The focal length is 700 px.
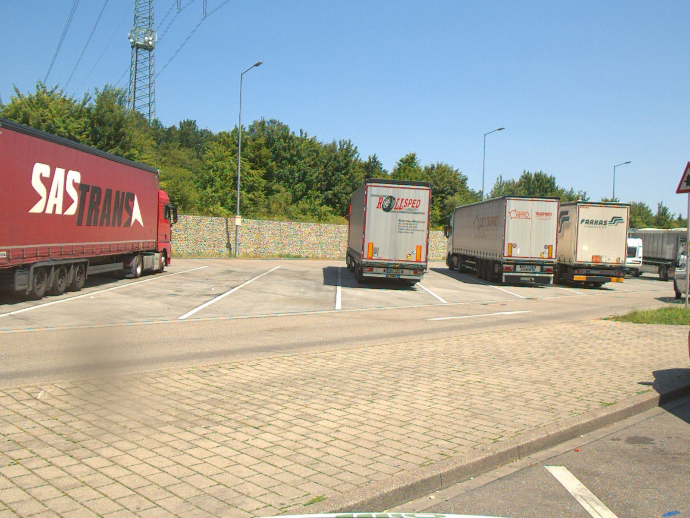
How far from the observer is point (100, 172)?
21498 millimetres

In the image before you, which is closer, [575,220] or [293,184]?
[575,220]

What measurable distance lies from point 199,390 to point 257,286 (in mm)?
18056

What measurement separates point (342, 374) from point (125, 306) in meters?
10.9

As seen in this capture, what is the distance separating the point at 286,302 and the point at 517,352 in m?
10.8

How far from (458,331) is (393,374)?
557cm

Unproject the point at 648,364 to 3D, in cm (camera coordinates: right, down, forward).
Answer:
(409, 135, 934)

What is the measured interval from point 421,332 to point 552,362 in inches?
164

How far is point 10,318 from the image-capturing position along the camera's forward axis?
14.3m

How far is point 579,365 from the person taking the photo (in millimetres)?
8980

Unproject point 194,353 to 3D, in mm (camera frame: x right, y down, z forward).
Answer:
(-2131, 1279, 9892)

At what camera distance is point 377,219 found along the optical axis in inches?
1046

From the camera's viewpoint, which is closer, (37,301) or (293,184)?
(37,301)

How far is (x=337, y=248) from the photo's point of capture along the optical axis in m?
55.8

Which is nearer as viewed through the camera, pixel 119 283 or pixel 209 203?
pixel 119 283

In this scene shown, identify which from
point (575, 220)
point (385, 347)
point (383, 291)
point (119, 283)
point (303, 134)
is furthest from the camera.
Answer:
point (303, 134)

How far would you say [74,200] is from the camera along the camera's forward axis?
19.5 m

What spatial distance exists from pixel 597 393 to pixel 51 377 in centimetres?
608

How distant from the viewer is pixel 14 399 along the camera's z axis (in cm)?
627

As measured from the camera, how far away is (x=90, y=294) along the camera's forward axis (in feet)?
64.4

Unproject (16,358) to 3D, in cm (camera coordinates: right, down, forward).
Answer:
(-450, 129, 959)

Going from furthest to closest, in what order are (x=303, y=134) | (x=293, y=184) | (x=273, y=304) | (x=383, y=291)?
1. (x=303, y=134)
2. (x=293, y=184)
3. (x=383, y=291)
4. (x=273, y=304)

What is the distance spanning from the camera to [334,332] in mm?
13059
